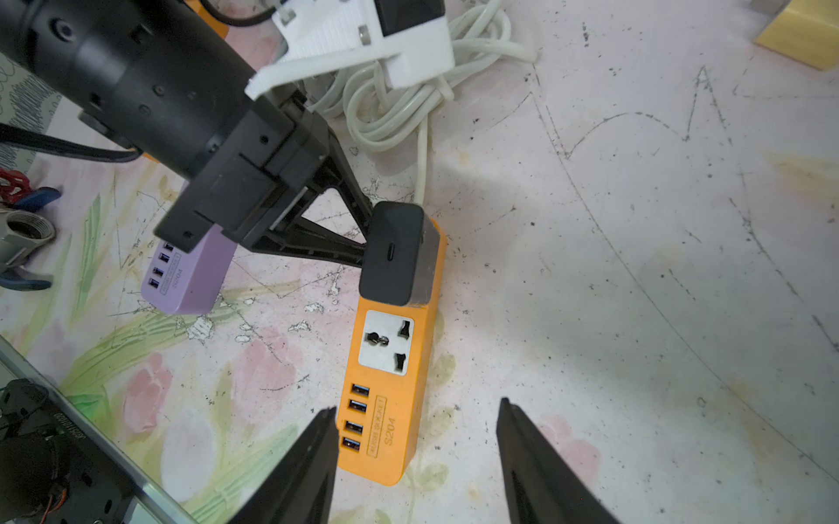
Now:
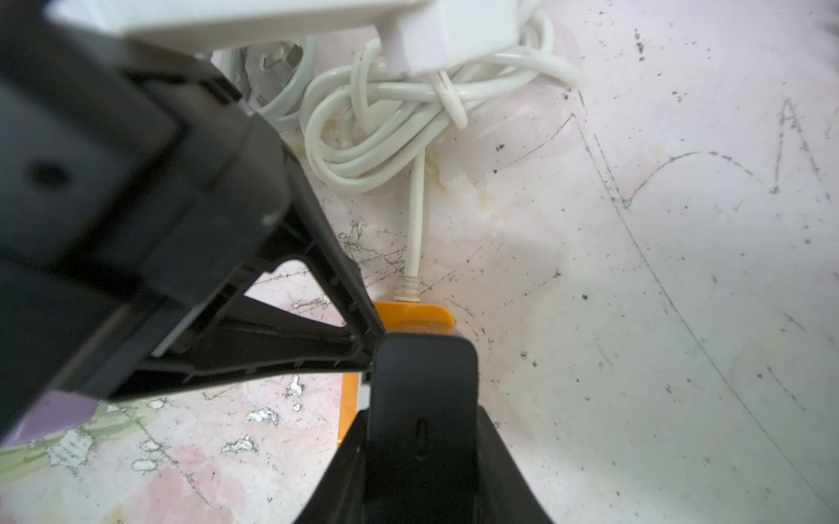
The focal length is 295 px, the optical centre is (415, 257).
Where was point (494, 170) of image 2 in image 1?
[471, 137]
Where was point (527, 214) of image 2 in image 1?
[494, 167]
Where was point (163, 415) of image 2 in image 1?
[253, 308]
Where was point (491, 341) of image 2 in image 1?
[464, 256]
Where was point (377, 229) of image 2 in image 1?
[388, 183]
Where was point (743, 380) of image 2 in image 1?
[648, 279]
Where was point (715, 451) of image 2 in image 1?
[623, 329]
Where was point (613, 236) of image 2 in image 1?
[556, 179]
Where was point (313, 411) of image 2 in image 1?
[345, 304]
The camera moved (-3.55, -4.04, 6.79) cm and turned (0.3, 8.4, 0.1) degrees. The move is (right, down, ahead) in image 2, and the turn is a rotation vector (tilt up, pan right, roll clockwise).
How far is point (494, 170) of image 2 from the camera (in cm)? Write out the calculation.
Same point in image 1: (471, 137)
Lens distortion: small, but non-square pixels can throw off triangulation
Depth ≈ 16.6 cm
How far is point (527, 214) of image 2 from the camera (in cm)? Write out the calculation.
Same point in image 1: (494, 167)
Lens distortion: small
Corrected for the turn = (494, 167) rotated by (-0.3, -8.4, -0.1) degrees = (449, 171)
Parallax in x = 449 − 527 = -78 px
Pixels from centre = 449 − 415 = 34 px
Depth = (focal length × move right − pixels from centre × move ahead) ÷ parallax = (295 × (-3.55) − 34 × 6.79) ÷ (-78) = (-1047.25 − 230.86) ÷ (-78) = -1278.11 ÷ (-78) = 16.4 cm
